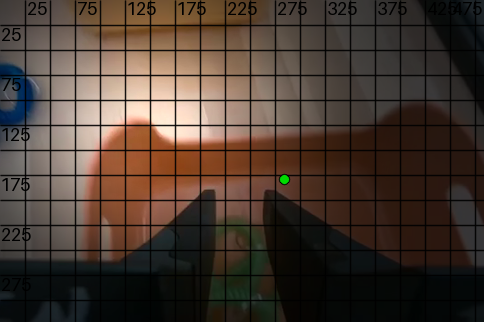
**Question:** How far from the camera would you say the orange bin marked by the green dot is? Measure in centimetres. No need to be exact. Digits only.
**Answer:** 23

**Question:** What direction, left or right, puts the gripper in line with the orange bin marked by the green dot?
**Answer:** right

